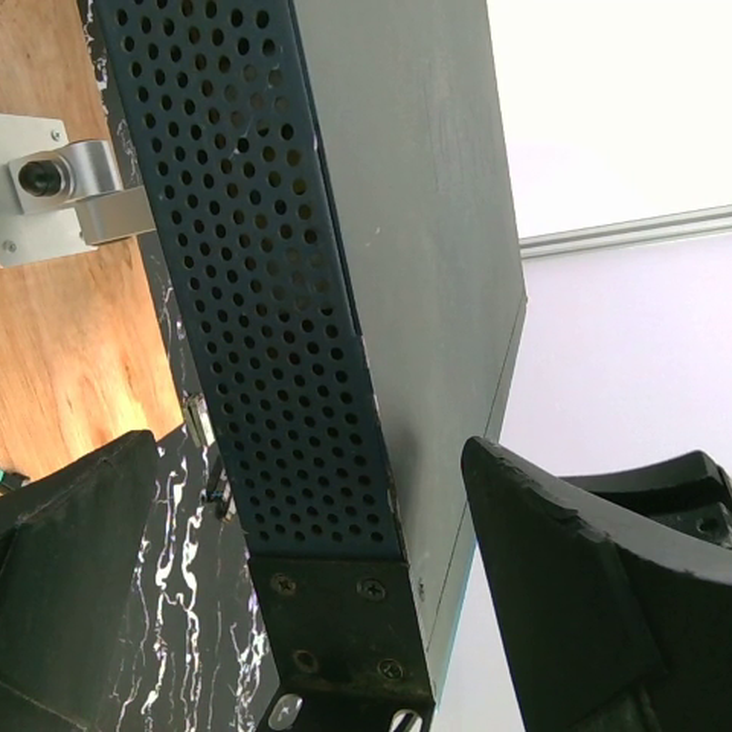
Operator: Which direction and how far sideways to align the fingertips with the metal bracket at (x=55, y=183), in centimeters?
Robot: Looks like 17.0 centimetres to the left.
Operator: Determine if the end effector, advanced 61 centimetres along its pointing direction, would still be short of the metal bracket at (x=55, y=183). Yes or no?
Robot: no
